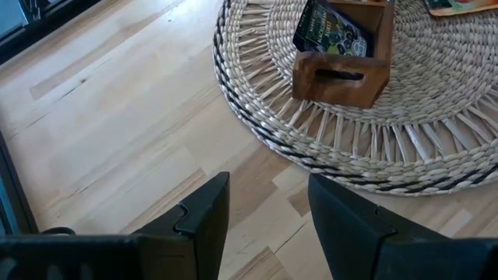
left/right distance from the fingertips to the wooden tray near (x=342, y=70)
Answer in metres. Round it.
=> Right by 0.07 metres
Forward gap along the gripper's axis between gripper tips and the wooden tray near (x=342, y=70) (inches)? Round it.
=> 5 inches
